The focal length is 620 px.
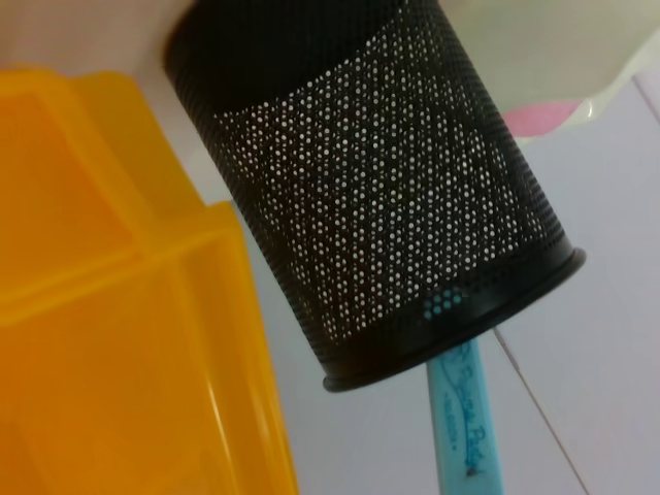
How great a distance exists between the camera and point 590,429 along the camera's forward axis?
0.504 meters

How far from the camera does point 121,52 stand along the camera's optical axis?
16.0 centimetres

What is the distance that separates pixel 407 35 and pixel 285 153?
0.141 ft

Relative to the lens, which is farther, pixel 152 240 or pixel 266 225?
pixel 266 225

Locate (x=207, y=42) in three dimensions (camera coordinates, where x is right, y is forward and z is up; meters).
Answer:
(-0.032, 0.158, 0.052)

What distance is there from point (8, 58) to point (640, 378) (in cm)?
56.4

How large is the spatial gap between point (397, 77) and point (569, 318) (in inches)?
17.42

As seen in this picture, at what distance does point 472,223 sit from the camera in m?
0.151

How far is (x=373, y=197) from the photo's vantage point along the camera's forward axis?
0.490ft

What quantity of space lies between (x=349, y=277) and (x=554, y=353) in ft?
1.342

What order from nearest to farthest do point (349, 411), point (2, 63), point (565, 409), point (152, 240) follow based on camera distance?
point (152, 240) < point (2, 63) < point (349, 411) < point (565, 409)

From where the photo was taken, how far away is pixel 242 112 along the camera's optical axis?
157 mm

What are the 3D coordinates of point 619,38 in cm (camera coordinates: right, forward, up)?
(9.9, 22.1, 7.4)

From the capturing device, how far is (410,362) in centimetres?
14.9

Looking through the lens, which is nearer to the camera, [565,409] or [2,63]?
[2,63]

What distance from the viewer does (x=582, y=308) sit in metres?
0.554

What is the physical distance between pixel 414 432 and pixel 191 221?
1.160 feet

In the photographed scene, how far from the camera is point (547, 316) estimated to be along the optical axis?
0.528 m

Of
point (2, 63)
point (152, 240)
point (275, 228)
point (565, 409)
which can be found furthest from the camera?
point (565, 409)

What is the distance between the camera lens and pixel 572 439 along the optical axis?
0.491m

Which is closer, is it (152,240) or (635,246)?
(152,240)

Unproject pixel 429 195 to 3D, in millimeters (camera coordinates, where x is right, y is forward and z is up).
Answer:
(22, 149, 13)

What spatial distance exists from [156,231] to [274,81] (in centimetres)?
6.9
